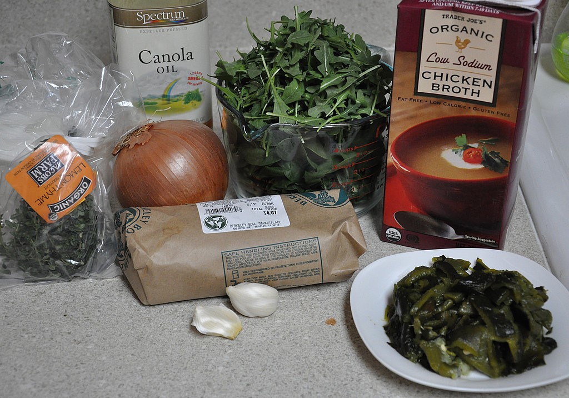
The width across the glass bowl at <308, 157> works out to 12.6 centimetres.
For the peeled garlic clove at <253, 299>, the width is 2.4 centimetres.
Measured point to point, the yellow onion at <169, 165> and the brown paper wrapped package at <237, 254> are 10.0 centimetres apart.
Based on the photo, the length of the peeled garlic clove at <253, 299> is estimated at 3.9 centimetres.
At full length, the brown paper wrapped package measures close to 18.2 centimetres.
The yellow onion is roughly 9.1 centimetres across.
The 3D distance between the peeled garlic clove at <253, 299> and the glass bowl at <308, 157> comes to 12.3 centimetres.
